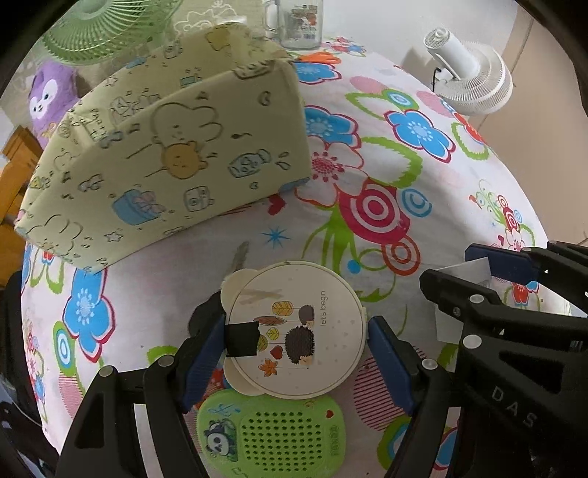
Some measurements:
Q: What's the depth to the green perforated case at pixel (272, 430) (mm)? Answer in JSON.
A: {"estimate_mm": 101}
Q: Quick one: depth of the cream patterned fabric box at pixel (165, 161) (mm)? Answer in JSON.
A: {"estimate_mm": 87}
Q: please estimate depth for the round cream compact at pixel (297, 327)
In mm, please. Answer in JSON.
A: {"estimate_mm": 110}
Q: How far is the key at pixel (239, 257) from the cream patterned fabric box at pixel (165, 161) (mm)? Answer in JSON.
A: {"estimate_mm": 77}
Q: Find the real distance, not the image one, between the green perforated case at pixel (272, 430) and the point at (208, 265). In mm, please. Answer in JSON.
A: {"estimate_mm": 112}
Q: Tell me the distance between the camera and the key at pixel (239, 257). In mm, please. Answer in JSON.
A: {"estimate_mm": 144}
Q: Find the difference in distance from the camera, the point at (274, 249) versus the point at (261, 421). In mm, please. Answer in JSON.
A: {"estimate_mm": 42}
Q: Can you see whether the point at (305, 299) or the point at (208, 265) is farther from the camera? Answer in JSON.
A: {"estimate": "point at (208, 265)"}
